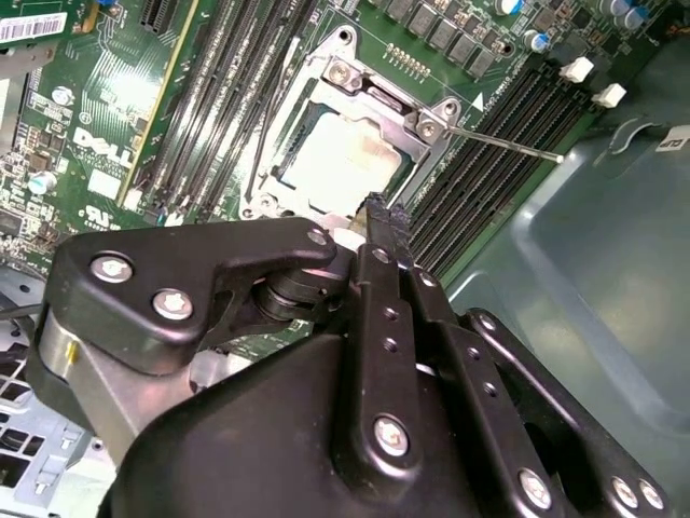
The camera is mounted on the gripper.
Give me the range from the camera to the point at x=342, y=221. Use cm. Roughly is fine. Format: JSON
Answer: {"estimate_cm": 21}
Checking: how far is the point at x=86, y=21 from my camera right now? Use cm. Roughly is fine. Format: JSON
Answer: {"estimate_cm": 16}
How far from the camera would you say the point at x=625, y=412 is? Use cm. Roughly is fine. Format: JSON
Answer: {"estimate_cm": 13}
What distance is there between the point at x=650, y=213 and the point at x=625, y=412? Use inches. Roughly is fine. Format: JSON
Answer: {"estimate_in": 3}
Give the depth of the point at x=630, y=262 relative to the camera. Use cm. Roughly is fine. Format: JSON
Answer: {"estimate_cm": 16}
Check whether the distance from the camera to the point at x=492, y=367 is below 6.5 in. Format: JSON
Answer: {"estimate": true}
